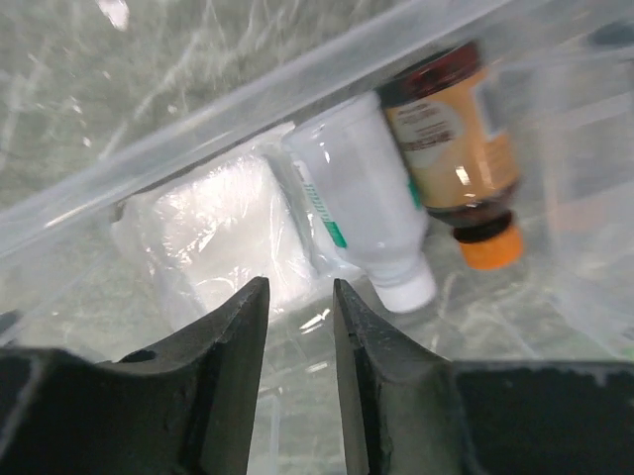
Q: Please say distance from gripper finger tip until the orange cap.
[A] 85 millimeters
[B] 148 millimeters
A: A
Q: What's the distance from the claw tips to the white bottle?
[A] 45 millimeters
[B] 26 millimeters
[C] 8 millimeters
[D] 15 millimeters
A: A
